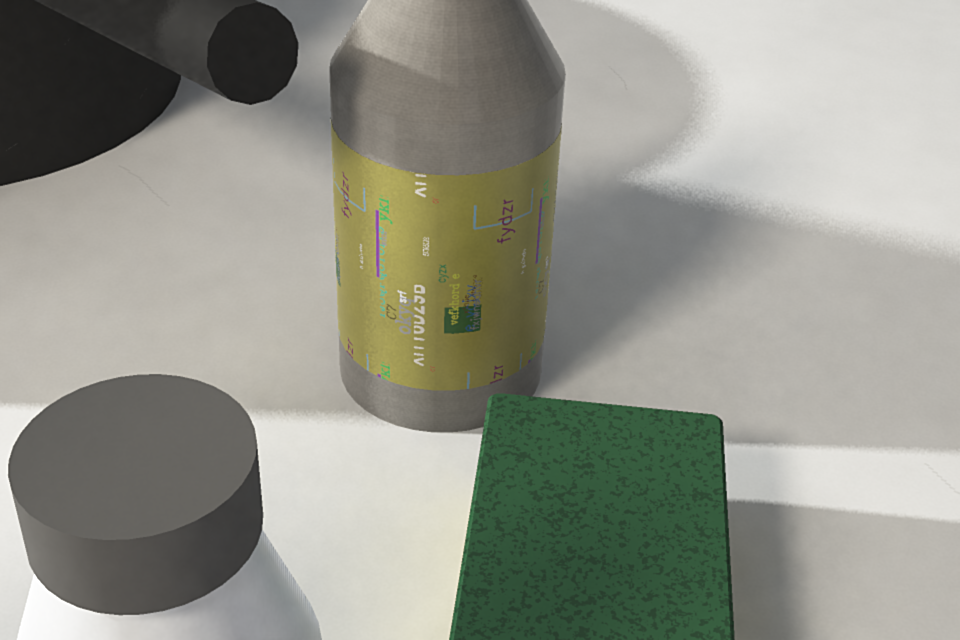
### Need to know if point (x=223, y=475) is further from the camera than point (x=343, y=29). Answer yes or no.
no

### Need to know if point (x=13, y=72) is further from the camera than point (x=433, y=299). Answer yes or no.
yes

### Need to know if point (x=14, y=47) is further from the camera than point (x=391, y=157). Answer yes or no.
yes

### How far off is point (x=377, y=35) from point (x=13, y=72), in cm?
approximately 17.9 cm

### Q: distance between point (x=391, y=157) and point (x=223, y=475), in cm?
approximately 16.3 cm

